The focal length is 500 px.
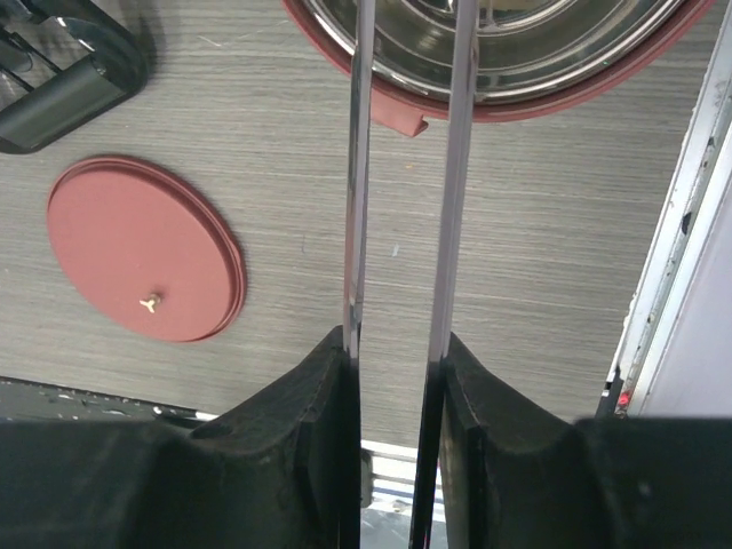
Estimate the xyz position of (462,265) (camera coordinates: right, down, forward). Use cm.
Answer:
(5.9, -0.5, 29.6)

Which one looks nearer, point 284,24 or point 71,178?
point 284,24

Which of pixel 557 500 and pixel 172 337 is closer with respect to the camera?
pixel 557 500

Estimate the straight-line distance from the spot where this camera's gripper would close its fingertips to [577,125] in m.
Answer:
0.161

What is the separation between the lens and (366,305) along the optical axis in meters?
0.331

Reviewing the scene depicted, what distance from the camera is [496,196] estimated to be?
0.877ft

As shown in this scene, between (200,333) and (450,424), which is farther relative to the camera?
(200,333)

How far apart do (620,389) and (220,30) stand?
0.362 m

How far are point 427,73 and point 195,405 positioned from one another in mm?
366

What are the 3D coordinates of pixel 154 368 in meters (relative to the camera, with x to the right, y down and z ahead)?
(-0.174, 0.078, 0.422)

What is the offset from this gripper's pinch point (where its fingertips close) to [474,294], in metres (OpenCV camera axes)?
(0.059, -0.007, 0.155)

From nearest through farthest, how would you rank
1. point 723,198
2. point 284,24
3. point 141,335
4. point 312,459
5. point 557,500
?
point 557,500 < point 312,459 < point 284,24 < point 723,198 < point 141,335

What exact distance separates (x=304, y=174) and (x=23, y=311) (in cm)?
29.2

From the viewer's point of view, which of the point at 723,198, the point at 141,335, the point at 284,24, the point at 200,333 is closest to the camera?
the point at 284,24

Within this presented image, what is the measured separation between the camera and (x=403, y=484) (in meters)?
0.419

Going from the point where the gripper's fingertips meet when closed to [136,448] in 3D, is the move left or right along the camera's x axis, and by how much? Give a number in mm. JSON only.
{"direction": "left", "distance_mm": 24}

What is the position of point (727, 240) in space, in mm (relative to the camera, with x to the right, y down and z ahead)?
(211, -20, 272)

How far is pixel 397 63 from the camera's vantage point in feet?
0.529

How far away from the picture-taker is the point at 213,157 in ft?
0.986

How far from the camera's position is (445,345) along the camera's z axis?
0.123 m

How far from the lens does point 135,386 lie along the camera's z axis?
44.1cm

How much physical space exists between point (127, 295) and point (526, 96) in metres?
0.316

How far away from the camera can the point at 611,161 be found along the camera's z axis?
24.2cm

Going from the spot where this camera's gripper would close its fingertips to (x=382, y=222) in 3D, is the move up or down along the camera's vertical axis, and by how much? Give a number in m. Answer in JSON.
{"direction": "up", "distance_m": 0.051}

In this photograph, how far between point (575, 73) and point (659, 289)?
0.235 metres

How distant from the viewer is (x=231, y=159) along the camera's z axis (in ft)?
0.977

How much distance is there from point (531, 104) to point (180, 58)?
203 mm
